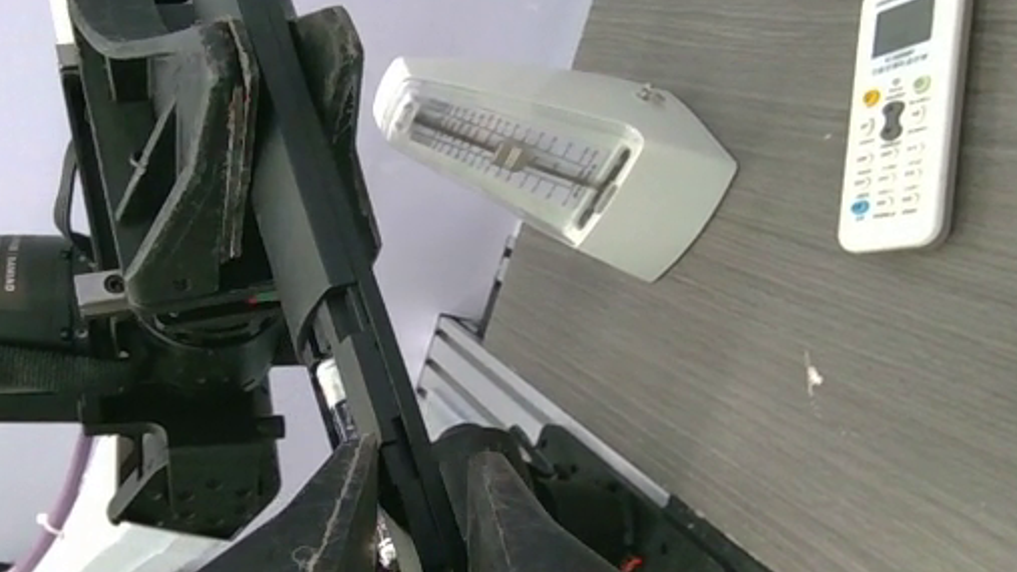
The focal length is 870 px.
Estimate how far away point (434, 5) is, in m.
0.69
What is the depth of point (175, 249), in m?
0.20
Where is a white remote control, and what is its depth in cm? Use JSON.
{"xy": [913, 21], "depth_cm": 39.3}
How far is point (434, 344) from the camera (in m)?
0.81
